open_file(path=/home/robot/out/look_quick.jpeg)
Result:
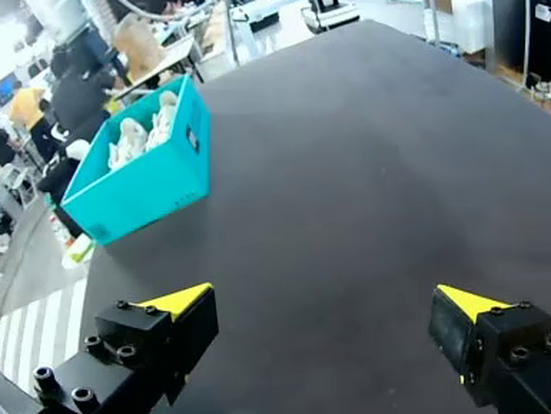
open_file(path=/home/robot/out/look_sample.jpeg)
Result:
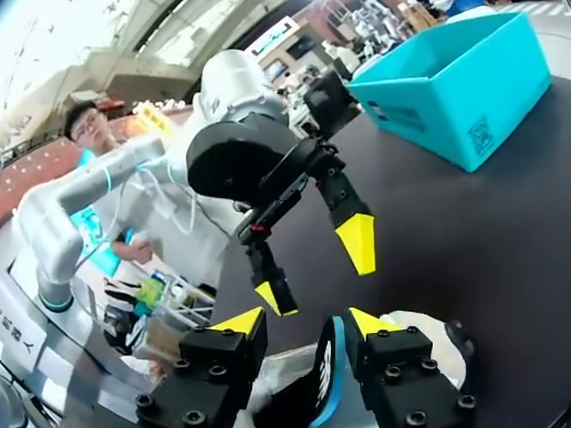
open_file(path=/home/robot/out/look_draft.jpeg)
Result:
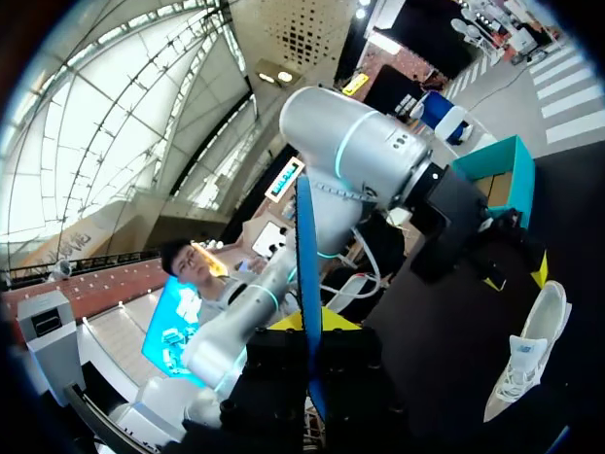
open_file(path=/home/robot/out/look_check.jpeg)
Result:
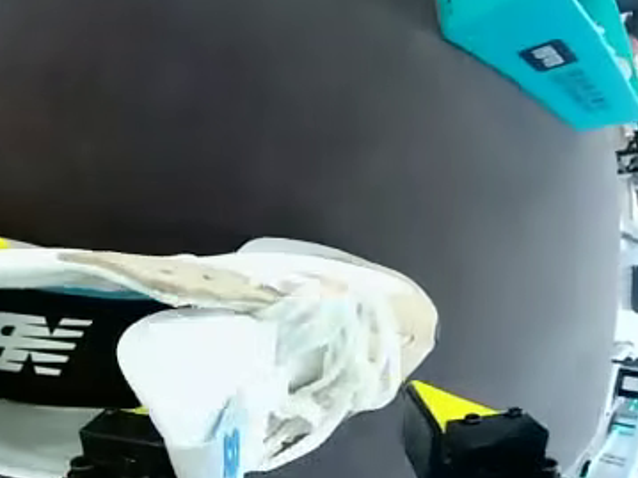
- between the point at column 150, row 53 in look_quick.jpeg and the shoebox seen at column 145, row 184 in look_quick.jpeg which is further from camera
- The point at column 150, row 53 in look_quick.jpeg
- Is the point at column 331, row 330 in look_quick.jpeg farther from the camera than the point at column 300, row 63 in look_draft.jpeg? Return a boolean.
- False
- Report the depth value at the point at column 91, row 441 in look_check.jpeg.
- 6.8 centimeters
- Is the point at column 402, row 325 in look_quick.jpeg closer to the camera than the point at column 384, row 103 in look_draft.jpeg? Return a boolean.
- True
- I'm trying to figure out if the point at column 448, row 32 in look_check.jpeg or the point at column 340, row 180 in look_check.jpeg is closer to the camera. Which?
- The point at column 340, row 180 in look_check.jpeg
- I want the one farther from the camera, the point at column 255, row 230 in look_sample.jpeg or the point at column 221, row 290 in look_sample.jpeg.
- The point at column 221, row 290 in look_sample.jpeg
